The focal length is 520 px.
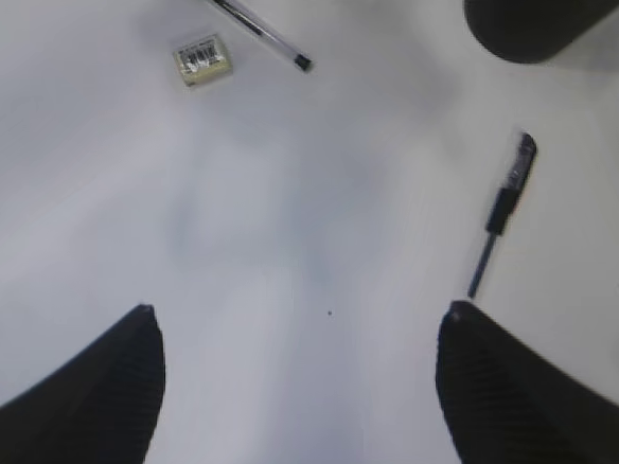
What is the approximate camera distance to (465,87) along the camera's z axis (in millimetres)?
349

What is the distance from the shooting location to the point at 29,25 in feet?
1.134

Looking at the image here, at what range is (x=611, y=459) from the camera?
0.212ft

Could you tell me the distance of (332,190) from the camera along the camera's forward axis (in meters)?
0.343

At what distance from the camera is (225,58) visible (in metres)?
0.335

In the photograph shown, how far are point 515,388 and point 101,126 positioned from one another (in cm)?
32.3

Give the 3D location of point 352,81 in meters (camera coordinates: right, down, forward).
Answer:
(0.029, -0.102, 0.347)

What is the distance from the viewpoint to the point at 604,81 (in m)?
0.352

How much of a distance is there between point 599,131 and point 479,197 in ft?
0.303

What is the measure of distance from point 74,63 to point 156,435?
0.248 metres

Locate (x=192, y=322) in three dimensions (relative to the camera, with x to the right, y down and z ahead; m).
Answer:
(-0.075, 0.058, 0.335)

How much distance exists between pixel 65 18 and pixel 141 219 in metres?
0.147

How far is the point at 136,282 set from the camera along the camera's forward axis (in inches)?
13.24

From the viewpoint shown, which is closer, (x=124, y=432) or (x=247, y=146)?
(x=124, y=432)

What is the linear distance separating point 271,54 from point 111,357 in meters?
0.291

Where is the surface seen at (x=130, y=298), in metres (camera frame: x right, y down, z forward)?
(-0.114, 0.042, 0.336)

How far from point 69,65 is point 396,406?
1.014ft

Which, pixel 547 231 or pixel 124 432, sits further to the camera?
pixel 547 231

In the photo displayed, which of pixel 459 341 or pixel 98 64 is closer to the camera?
pixel 459 341

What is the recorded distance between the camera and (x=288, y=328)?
337 mm

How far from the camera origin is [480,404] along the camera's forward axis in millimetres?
98
